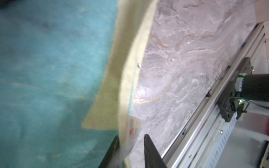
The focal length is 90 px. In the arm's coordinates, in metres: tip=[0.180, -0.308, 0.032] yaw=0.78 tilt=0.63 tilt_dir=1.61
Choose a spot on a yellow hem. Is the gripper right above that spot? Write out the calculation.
Yellow hem: at (125, 101)
Spot straight below the gripper: (122, 130)
Error right in the image: about 0.003 m
Error up in the image: about 0.033 m
Image right, in the arm's axes = (cos(yaw), sin(yaw)) = (cos(0.78), sin(0.78)) = (0.711, 0.703)
Image up, in the arm's axes = (-sin(yaw), cos(yaw)) = (-0.703, 0.711)
Move = error right * image right + error up * image up = 0.003 * (0.711, 0.703) + 0.033 * (-0.703, 0.711) = (-0.021, 0.026) m
New position = tip + move = (0.180, -0.308) + (-0.021, 0.026) = (0.159, -0.282) m
Length of the move = sqrt((-0.021)^2 + 0.026^2) = 0.033 m
Lined up (within 0.02 m)? 0.033 >= 0.02, so no
